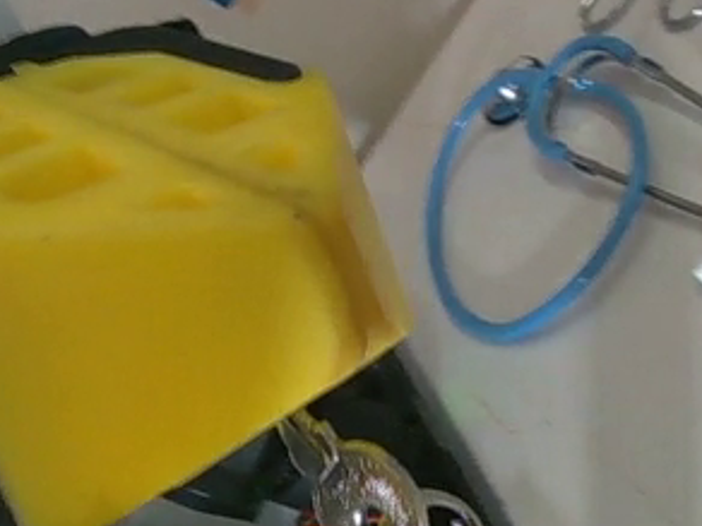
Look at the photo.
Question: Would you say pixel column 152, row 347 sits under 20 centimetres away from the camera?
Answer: yes

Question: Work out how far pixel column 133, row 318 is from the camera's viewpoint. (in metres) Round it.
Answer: Somewhere near 0.08 metres.

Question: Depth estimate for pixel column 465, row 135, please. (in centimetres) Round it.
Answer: It's 58 centimetres away.

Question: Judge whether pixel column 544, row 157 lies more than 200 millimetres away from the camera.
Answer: yes

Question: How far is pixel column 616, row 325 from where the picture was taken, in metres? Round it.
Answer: Maybe 0.40 metres.

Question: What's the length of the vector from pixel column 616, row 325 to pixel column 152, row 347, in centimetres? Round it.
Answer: Around 34 centimetres.

